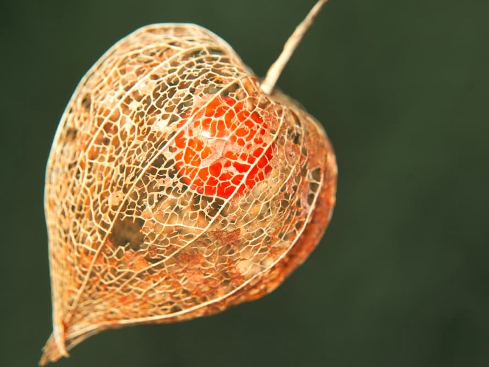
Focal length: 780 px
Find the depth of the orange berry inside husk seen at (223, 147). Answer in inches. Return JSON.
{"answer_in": 4}
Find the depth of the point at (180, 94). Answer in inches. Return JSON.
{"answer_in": 4}
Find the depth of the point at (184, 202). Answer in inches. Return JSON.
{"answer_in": 4}
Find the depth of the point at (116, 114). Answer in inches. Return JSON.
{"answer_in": 4}
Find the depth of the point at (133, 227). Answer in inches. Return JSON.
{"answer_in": 4}
